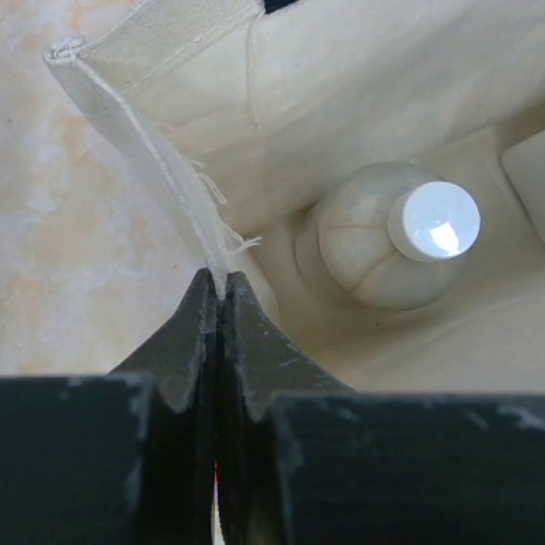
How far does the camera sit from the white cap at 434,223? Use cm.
Approx. 20 centimetres
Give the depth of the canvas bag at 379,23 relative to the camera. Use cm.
Approx. 21 centimetres
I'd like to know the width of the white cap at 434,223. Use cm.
Approx. 3 centimetres
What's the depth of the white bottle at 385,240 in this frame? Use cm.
Approx. 24 centimetres
